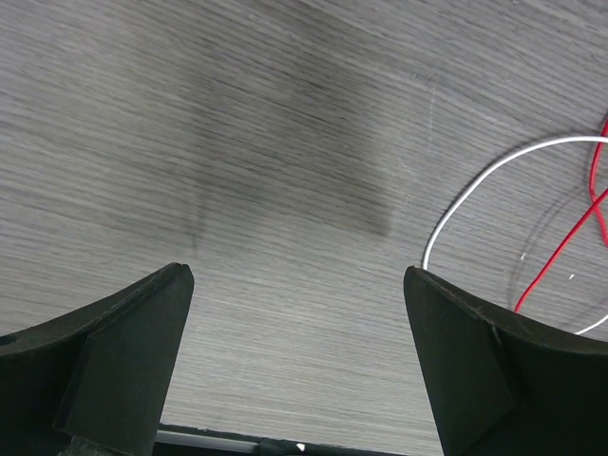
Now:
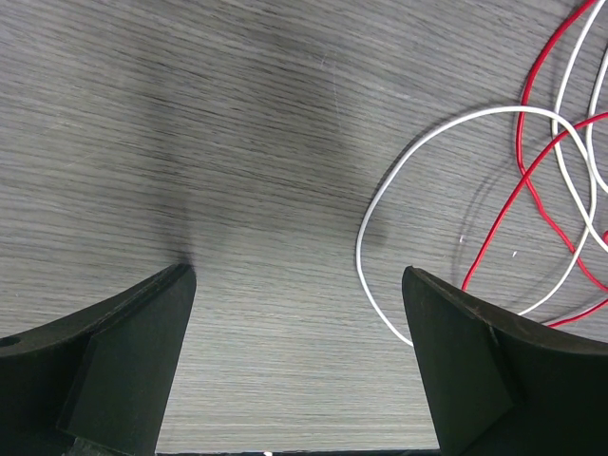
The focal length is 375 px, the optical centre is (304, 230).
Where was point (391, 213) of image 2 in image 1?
[462, 225]
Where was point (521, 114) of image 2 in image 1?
[599, 144]
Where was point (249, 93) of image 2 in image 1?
[356, 105]
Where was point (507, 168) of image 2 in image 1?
[577, 194]
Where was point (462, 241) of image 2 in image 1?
[523, 259]
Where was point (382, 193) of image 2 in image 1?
[457, 206]
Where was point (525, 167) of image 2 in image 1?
[596, 195]
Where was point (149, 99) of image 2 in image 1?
[269, 102]
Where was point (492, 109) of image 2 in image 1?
[572, 138]
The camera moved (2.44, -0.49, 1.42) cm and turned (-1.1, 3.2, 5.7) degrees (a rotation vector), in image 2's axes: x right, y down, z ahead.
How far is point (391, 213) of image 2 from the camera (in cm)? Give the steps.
Match in image 1: (462, 225)
Lens distortion: small
Without the rotation = (462, 225) rotated by (1.1, -3.2, -5.7) degrees = (436, 204)
Disparity in x = 436 - 391 = 45 px
Pixels from centre = 436 - 304 = 132 px
Depth = (focal length · move right - pixels from centre · move ahead) / disparity = (375 · 2.44 - 132 · 1.42) / 45 = (915 - 187.44) / 45 = 727.56 / 45 = 16.2 cm
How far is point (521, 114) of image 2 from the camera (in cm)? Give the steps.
Match in image 1: (599, 144)
Lens distortion: small
Without the rotation = (599, 144) rotated by (1.1, -3.2, -5.7) degrees = (558, 113)
Disparity in x = 558 - 521 = 37 px
Pixels from centre = 558 - 304 = 254 px
Depth = (focal length · move right - pixels from centre · move ahead) / disparity = (375 · 2.44 - 254 · 1.42) / 37 = (915 - 360.68) / 37 = 554.32 / 37 = 15.0 cm
